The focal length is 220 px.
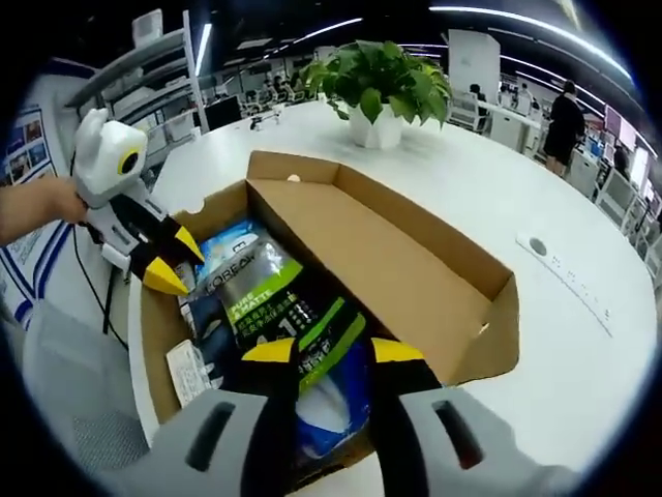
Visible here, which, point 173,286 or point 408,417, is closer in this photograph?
point 408,417

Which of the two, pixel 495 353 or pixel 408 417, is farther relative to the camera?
pixel 495 353

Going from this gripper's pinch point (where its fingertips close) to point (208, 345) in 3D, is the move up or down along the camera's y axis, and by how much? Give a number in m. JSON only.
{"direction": "down", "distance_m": 0.027}

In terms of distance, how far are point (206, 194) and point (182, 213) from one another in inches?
10.37

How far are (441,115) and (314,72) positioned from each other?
1.037ft

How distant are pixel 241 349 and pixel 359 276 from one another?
0.100 m

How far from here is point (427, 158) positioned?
0.471m

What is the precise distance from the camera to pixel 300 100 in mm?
4622

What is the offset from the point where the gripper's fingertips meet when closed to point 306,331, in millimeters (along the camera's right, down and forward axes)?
(-28, 1, 6)

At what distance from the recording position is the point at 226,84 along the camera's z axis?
14.889ft

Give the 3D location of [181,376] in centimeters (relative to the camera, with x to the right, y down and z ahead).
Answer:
(-10.9, 9.6, 10.9)

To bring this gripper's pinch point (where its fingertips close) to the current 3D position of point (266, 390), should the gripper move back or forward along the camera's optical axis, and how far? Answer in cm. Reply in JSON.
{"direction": "back", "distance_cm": 6.4}

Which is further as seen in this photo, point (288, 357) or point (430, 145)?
point (430, 145)

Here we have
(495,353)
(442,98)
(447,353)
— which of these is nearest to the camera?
(495,353)

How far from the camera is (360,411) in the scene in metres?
0.102

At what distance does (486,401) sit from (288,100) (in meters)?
6.123

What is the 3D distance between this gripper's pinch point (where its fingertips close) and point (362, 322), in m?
0.015

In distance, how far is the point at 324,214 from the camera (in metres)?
0.225

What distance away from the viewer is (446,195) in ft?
1.154

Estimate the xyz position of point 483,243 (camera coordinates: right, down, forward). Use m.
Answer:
(0.219, -0.001, 0.260)

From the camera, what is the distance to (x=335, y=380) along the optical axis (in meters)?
0.116

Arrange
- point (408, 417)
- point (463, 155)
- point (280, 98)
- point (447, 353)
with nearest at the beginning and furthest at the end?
point (408, 417), point (447, 353), point (463, 155), point (280, 98)

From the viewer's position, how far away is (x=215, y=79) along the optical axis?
169.39 inches

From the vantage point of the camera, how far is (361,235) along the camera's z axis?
0.210 metres

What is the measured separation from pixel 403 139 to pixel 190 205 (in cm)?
61.3

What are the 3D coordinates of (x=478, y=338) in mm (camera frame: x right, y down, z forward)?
(103, 66, 118)

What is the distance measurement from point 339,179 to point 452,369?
0.309m
